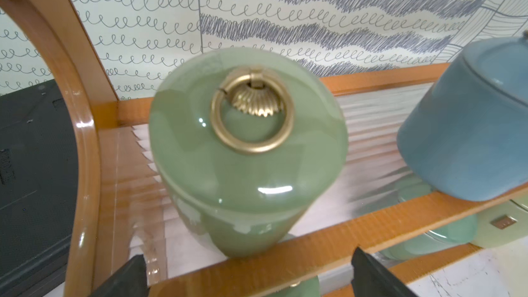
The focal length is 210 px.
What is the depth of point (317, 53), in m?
0.354
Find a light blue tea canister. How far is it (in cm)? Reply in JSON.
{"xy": [478, 136], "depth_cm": 12.1}
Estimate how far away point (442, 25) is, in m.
0.336
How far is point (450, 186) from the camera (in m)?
0.144
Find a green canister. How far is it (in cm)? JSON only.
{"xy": [250, 134], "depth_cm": 6.0}
